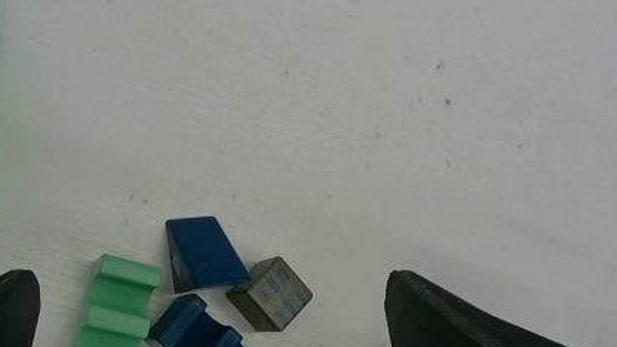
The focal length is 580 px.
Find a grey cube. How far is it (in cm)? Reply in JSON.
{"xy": [276, 294], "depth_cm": 30.6}
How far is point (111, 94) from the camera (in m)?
0.325
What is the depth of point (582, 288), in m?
0.438
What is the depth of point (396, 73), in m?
0.405
